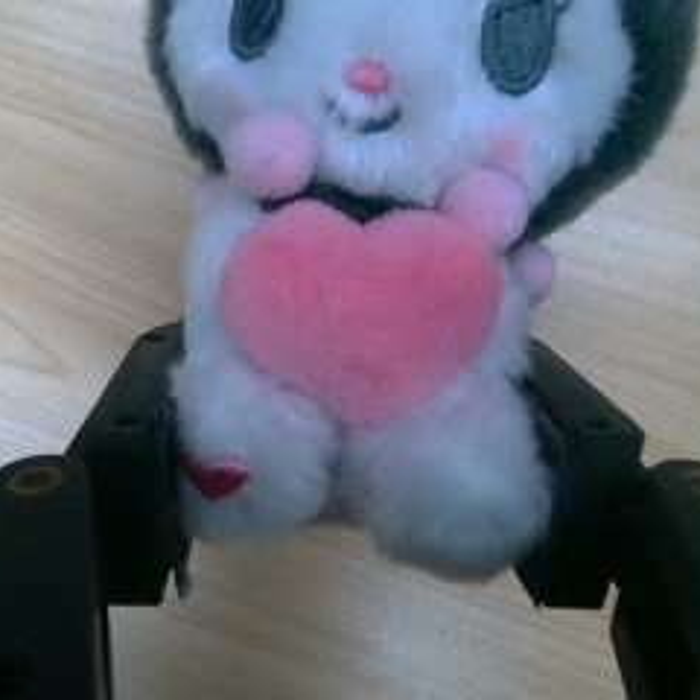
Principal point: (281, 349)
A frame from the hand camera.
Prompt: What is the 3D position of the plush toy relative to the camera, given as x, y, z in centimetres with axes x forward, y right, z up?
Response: (6.0, 1.2, 2.1)

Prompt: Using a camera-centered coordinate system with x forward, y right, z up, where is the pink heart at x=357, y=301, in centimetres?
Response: (5.7, 0.7, 0.4)

